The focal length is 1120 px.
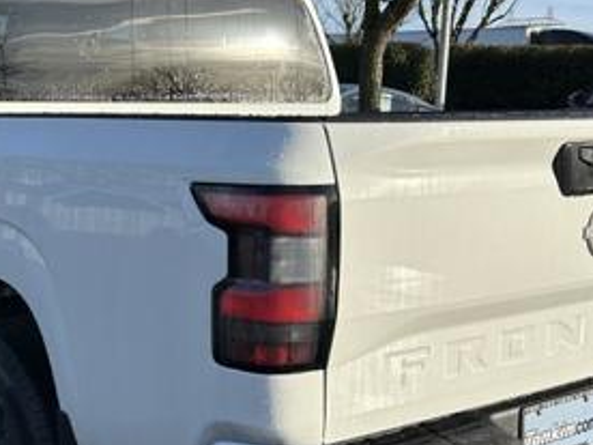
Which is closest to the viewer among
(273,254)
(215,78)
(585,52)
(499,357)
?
(273,254)

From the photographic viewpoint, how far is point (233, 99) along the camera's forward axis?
171 inches

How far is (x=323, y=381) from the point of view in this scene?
238 cm

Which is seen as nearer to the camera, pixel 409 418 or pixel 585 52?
pixel 409 418

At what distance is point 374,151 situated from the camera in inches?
94.5

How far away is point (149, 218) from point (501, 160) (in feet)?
2.73

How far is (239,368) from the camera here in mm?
2350

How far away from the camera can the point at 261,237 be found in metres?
2.32

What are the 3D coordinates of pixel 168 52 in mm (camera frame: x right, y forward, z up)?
(-472, 4162, 623)

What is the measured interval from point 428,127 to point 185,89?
73.0 inches

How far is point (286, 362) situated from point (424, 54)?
25.9 meters

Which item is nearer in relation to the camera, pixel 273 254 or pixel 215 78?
pixel 273 254

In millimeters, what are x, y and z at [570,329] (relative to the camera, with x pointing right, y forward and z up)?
(715, 2953, -282)

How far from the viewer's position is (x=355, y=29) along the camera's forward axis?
1609 inches

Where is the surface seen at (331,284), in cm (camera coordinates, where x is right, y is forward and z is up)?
(7, 237, -13)

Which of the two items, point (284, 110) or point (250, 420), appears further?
point (284, 110)

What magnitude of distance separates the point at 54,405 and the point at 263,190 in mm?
1085

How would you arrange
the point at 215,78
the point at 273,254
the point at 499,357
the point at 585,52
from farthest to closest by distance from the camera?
the point at 585,52 > the point at 215,78 > the point at 499,357 > the point at 273,254

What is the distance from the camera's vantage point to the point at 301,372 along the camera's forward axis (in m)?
2.35

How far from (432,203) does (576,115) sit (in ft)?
2.02

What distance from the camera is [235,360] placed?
2353 millimetres

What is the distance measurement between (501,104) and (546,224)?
2305 cm

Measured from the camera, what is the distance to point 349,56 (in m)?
29.9
